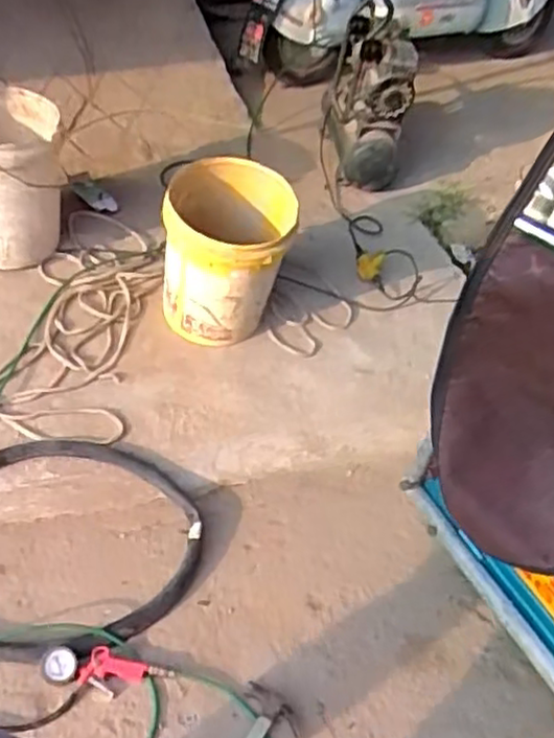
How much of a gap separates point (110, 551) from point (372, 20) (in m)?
1.968

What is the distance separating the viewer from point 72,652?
1329 millimetres

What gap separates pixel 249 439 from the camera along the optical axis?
1.816 m

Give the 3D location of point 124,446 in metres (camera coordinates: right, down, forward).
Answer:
(-0.366, 0.188, 1.691)

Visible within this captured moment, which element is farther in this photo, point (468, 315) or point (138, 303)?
point (138, 303)

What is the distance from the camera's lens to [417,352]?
82.99 inches

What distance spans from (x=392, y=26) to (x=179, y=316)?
118.1cm

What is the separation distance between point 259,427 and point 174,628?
0.594 m

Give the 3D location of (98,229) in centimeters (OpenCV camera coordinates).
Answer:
(-53.7, -41.4, 216.1)

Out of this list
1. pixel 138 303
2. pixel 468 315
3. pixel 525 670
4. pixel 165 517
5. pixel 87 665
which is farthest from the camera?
pixel 138 303

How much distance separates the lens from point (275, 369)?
6.311 feet

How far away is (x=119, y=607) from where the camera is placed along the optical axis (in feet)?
4.715

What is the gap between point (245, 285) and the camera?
179.6 cm

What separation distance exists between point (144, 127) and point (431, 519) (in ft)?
6.407

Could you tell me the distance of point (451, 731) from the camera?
1.355 meters

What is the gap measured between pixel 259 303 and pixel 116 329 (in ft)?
1.290

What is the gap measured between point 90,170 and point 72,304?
0.718m

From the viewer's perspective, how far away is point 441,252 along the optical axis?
2517 millimetres

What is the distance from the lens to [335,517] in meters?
1.728

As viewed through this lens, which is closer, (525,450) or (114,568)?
(525,450)

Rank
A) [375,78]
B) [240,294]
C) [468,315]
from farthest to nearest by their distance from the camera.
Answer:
1. [375,78]
2. [240,294]
3. [468,315]

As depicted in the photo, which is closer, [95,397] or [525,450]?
[525,450]

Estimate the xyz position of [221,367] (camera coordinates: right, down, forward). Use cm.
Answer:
(-15.0, -0.1, 189.5)
